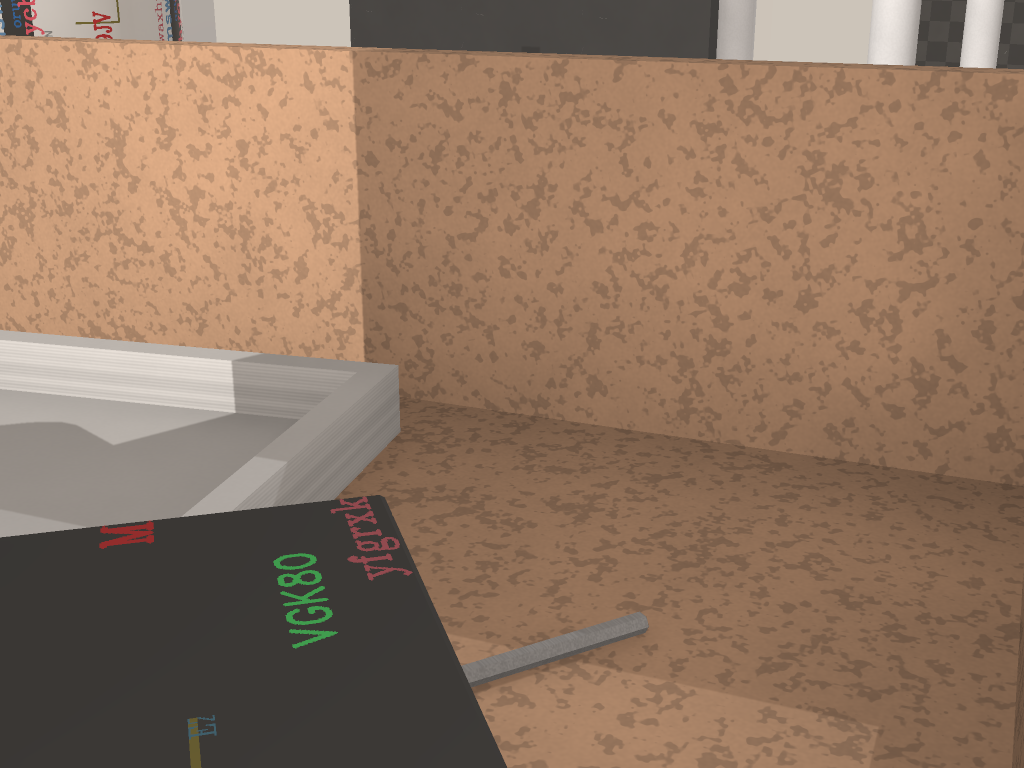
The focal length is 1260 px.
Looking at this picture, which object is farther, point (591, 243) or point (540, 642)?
point (591, 243)

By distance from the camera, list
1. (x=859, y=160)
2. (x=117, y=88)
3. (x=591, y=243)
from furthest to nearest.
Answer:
(x=117, y=88), (x=591, y=243), (x=859, y=160)

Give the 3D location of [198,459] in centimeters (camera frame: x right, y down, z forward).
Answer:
(-5.7, 1.4, 23.1)

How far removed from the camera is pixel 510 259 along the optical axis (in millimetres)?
252

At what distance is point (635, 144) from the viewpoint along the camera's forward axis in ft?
0.772

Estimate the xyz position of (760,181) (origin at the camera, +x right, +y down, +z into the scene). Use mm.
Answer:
(45, -37, 228)

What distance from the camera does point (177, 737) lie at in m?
0.108

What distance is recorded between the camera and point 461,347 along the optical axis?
0.862 feet

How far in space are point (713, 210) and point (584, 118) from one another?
0.098 ft

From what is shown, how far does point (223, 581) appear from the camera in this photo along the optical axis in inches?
5.27

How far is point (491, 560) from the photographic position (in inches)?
7.86

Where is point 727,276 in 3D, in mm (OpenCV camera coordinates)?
(40, -20, 236)

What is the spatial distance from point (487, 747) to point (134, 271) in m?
0.209

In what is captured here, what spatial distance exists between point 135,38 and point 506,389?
14.4cm

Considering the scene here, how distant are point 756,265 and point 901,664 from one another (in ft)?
0.285

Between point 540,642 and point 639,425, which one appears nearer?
point 540,642

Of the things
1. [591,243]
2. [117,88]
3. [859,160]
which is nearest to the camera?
[859,160]

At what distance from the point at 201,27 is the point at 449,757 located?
100.1 cm

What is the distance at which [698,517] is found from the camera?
21.5cm

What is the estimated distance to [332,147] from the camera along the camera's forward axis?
0.852 feet

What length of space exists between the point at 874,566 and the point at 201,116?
0.546 ft

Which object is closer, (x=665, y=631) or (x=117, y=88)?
(x=665, y=631)

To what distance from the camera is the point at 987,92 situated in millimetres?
210
